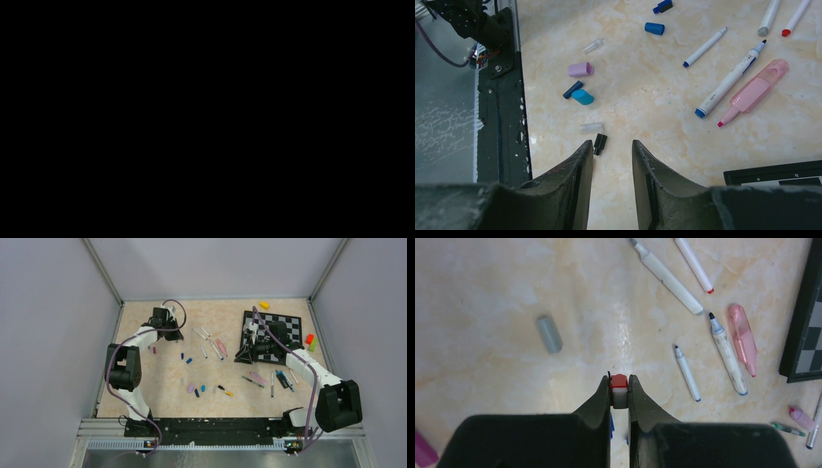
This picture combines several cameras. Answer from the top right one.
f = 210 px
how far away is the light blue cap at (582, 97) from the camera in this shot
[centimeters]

From where the picture was taken, the light blue cap at (582, 97) is about 33.7 cm away.

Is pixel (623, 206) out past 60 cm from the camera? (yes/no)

No

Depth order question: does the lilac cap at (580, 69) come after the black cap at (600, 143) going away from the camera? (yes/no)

Yes

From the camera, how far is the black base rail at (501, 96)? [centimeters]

The black base rail at (501, 96) sits 43.8 cm from the camera.

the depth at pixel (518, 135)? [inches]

The distance from the camera to pixel (518, 135) is 15.4 in.

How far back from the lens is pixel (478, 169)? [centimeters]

Seen from the camera, pixel (478, 169) lies at a depth of 39.2 cm.

